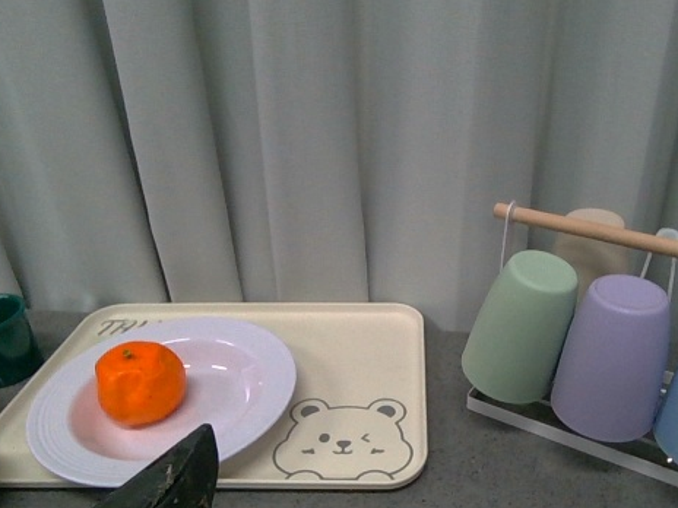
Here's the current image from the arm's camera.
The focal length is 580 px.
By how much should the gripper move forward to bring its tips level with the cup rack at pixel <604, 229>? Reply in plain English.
The along-axis distance from the fingertips to the cup rack at pixel <604, 229> works out to 37.1 centimetres.
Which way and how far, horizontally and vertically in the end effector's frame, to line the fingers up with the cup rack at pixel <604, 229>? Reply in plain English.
The alignment correction needed for the cup rack at pixel <604, 229> in the gripper frame is 15.9 centimetres to the right and 11.3 centimetres down.
